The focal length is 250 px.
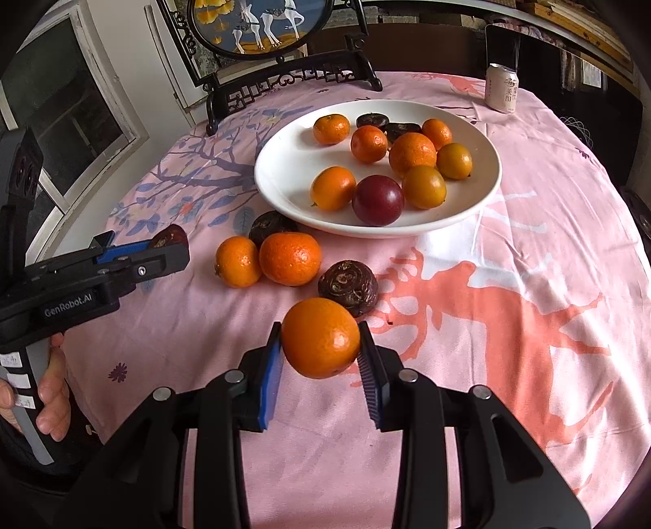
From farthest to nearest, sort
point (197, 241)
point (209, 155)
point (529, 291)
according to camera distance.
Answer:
1. point (209, 155)
2. point (197, 241)
3. point (529, 291)

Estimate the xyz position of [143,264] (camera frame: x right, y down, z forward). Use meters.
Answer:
(-0.103, -0.001, 0.117)

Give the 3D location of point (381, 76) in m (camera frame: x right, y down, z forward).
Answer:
(0.146, -0.470, 0.479)

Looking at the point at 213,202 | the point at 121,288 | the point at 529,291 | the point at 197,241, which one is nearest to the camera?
the point at 121,288

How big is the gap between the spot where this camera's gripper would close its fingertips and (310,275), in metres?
0.051

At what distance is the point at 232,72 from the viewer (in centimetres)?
105.8

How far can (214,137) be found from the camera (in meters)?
0.445

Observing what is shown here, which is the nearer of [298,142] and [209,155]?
[298,142]

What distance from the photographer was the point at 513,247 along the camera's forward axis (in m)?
0.164

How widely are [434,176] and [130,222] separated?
43.9 centimetres

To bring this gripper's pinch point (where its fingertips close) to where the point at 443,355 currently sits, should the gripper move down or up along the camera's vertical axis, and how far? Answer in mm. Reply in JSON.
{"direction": "down", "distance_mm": 20}

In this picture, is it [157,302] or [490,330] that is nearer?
[490,330]

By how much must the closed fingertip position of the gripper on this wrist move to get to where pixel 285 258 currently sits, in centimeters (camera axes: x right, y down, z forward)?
(-2.5, -4.2, 3.5)

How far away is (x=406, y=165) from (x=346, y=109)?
0.171 metres

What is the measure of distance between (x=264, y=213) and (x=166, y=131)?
137.2 centimetres

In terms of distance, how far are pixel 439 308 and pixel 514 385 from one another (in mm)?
78

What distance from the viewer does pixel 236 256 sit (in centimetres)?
17.4

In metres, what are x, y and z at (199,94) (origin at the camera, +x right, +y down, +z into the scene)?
(-0.756, -1.052, 1.134)

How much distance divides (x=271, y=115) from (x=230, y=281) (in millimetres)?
380

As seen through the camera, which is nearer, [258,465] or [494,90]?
[258,465]

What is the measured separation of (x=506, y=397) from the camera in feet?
0.355

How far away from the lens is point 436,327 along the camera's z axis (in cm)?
14.8

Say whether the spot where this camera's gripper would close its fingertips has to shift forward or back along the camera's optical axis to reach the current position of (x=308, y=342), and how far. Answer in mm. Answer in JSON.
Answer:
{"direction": "back", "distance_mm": 32}

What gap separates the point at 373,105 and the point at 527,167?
0.222m

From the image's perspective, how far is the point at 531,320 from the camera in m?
0.127

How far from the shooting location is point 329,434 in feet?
0.409

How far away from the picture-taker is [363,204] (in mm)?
178
